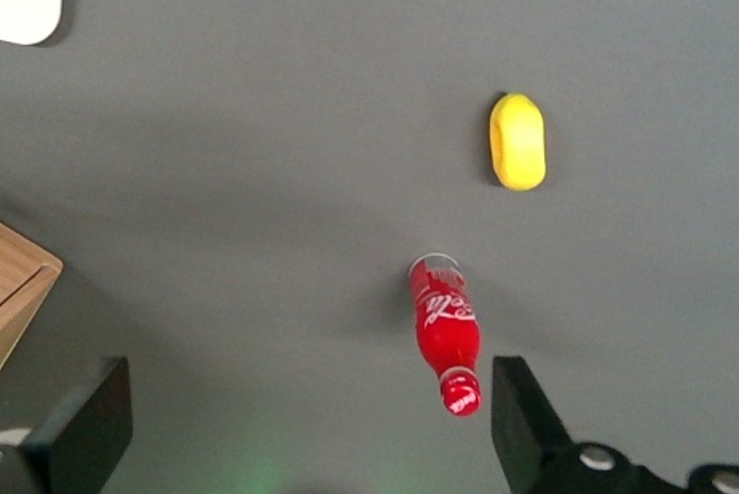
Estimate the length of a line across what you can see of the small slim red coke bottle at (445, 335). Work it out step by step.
True size ~ 4.9 cm
Endpoints: (419, 342), (478, 327)
Apparent size = sqrt((478 - 419)**2 + (342 - 327)**2) = 61 px
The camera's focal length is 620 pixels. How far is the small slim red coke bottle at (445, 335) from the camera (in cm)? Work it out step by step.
Depth = focal length * true size / apparent size = 620 * 4.9 / 61 = 49.8 cm
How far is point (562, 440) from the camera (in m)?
0.106
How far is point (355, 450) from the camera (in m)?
0.675
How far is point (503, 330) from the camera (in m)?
0.628
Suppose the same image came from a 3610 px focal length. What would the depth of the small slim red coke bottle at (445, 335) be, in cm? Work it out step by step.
Depth = focal length * true size / apparent size = 3610 * 4.9 / 61 = 290.0 cm
